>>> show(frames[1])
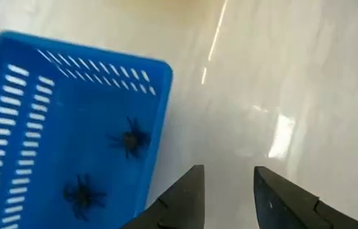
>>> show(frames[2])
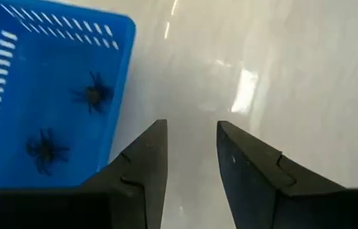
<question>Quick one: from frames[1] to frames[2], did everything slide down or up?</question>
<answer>Up.</answer>
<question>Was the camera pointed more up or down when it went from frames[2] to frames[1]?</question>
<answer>Up.</answer>
